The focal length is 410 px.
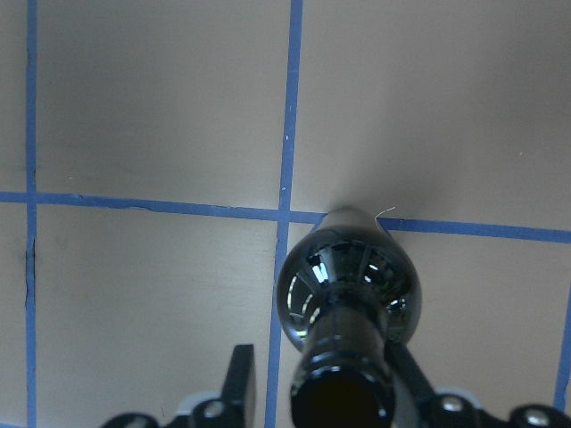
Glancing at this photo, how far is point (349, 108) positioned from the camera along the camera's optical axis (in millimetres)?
342

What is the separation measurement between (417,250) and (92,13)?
350 millimetres

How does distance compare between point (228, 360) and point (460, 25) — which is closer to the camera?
point (460, 25)

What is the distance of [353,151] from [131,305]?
0.247 m

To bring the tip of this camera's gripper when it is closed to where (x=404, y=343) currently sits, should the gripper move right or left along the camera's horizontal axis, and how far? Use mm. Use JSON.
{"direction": "right", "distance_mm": 45}

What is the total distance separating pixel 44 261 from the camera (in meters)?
0.393

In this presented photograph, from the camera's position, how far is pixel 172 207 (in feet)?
1.215

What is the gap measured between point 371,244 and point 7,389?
42.0cm

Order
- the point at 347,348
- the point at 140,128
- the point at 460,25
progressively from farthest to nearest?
the point at 140,128, the point at 460,25, the point at 347,348

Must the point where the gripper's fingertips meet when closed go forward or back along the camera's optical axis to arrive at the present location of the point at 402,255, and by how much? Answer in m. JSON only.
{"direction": "forward", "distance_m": 0.046}

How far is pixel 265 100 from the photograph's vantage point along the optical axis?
350 mm

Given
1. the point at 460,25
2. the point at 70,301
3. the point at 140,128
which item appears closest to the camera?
the point at 460,25

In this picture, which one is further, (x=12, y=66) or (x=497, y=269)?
(x=12, y=66)

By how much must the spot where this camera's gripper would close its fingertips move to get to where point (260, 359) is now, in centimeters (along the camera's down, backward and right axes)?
(7.4, -21.3, -3.8)

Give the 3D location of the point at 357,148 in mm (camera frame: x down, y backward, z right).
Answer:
(-53, -344, 55)

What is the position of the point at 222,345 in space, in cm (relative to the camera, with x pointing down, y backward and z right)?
(12.2, -37.6, -6.2)

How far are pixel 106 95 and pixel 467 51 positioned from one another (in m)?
0.309

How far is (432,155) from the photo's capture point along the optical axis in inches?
13.23

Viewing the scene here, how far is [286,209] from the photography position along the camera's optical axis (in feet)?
1.169

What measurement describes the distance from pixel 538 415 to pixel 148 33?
378 millimetres

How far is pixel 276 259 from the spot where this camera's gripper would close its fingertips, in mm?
204

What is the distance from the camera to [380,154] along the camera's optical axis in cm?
34.2

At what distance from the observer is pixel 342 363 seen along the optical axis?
11.5 cm

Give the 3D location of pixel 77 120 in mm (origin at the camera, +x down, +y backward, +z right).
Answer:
(-83, -375, -195)

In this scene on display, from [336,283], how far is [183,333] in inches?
9.56

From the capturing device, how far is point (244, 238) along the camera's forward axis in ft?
1.193

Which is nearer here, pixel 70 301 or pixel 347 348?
pixel 347 348
